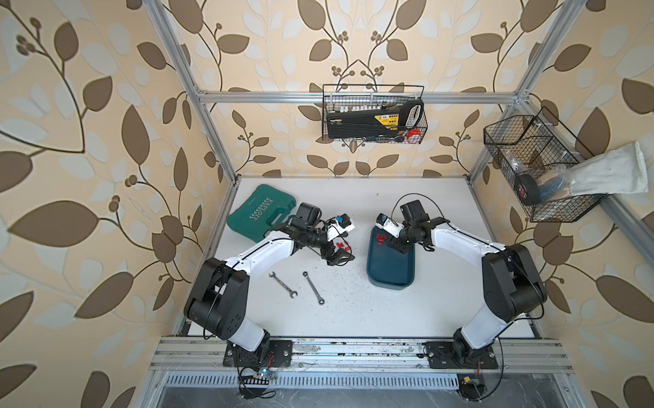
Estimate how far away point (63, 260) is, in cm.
50.8
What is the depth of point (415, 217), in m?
0.749
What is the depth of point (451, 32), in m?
0.787
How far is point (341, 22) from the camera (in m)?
0.765
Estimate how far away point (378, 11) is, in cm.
74.6
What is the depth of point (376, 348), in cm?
76.6
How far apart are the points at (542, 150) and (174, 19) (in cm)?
121.4
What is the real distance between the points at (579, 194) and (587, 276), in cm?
26.6
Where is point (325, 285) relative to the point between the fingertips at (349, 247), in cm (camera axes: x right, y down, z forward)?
-8.3, 14.9, 6.3
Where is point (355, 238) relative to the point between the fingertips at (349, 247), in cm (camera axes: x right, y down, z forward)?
3.2, 0.0, 19.1
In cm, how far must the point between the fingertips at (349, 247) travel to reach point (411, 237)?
20.0
